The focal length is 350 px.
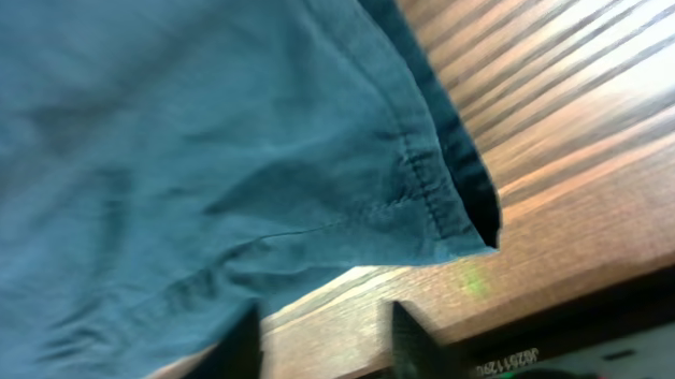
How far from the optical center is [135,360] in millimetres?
217

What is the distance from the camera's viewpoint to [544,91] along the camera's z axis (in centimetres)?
12.1

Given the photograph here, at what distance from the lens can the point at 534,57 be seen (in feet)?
0.375

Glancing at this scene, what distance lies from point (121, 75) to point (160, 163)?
0.035m

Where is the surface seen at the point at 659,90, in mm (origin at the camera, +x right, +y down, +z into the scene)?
(112, -34, 121)

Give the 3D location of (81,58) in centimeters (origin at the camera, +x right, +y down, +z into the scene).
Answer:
(-8.5, -4.4, 11.4)

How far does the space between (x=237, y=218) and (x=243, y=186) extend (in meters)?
0.016

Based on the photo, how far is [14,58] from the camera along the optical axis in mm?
114

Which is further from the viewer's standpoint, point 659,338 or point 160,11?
point 659,338

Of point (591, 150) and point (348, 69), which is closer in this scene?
point (348, 69)

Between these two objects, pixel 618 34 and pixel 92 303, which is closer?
pixel 618 34

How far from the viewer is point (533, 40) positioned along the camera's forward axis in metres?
0.111

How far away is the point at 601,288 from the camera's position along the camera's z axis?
0.188 m

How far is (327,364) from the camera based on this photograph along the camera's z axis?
9.57 inches

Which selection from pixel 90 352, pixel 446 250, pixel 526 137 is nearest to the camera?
pixel 526 137

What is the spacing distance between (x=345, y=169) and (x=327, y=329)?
4.76 inches

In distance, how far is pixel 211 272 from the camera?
0.563 ft

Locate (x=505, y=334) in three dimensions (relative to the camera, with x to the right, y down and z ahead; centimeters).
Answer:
(10.0, 8.6, 20.8)

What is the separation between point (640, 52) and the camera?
0.113 meters

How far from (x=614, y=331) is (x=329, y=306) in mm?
145

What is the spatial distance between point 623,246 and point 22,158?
270 millimetres

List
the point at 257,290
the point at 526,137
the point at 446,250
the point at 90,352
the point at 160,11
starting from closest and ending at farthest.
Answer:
1. the point at 160,11
2. the point at 526,137
3. the point at 446,250
4. the point at 257,290
5. the point at 90,352

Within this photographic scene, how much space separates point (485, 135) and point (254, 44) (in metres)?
0.089
